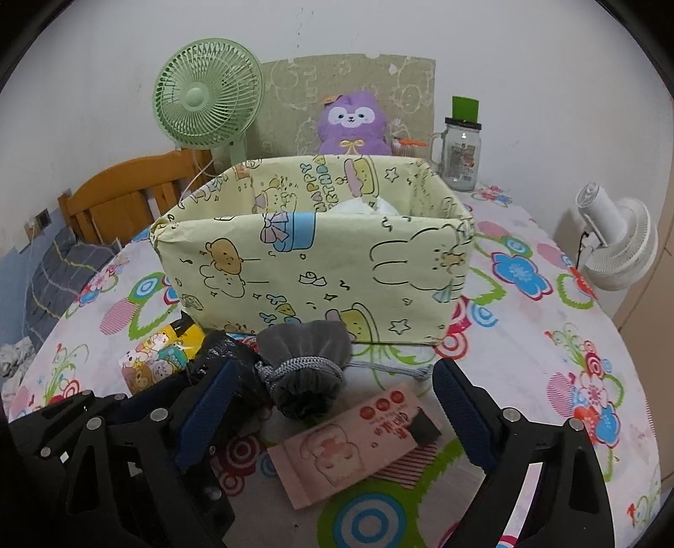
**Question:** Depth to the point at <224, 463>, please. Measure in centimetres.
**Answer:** 11.6 cm

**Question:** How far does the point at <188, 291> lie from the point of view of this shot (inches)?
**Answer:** 6.1 in

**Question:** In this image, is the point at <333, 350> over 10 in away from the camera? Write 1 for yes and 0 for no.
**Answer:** 0

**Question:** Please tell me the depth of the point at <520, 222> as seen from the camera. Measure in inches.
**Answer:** 13.1 in

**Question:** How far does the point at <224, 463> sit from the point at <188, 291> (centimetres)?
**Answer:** 11.3 cm

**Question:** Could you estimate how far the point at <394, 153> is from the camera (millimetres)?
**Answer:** 465 mm

